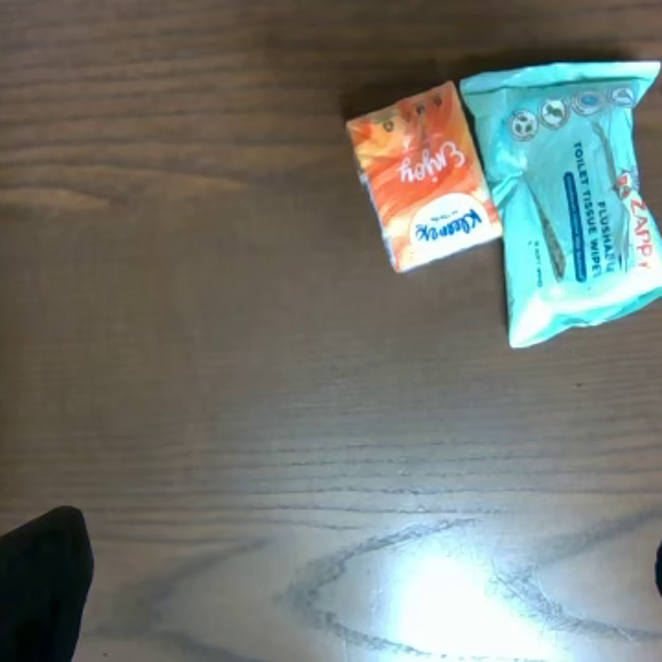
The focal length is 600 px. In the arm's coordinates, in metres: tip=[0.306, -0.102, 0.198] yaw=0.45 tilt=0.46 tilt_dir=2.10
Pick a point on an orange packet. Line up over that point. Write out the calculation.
Orange packet: at (412, 138)
Spot straight below the gripper: (384, 400)
Offset right in the image ≈ 0.013 m
Offset up in the image ≈ 0.123 m
Image right, in the arm's axes = (cos(yaw), sin(yaw)) = (cos(0.45), sin(0.45)) = (0.900, 0.435)
Image up, in the arm's axes = (-sin(yaw), cos(yaw)) = (-0.435, 0.900)
Move = offset right · image right + offset up · image up = 0.013 · (0.900, 0.435) + 0.123 · (-0.435, 0.900) = (-0.042, 0.116) m
Target = tip + move = (0.306, -0.102) + (-0.042, 0.116) = (0.264, 0.014) m
Length of the move = √((-0.042)² + 0.116²) = 0.123 m
Lined up already (within 0.02 m)? 0.123 ≥ 0.02, so no
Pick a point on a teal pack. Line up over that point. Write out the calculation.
Teal pack: at (589, 265)
Spot straight below the gripper: (384, 400)
Offset right in the image ≈ 0.089 m
Offset up in the image ≈ 0.065 m
Image right, in the arm's axes = (cos(yaw), sin(yaw)) = (cos(0.45), sin(0.45)) = (0.900, 0.435)
Image up, in the arm's axes = (-sin(yaw), cos(yaw)) = (-0.435, 0.900)
Move = offset right · image right + offset up · image up = 0.089 · (0.900, 0.435) + 0.065 · (-0.435, 0.900) = (0.052, 0.097) m
Target = tip + move = (0.306, -0.102) + (0.052, 0.097) = (0.358, -0.005) m
Length of the move = √(0.052² + 0.097²) = 0.110 m
Lined up already (within 0.02 m)? 0.110 ≥ 0.02, so no
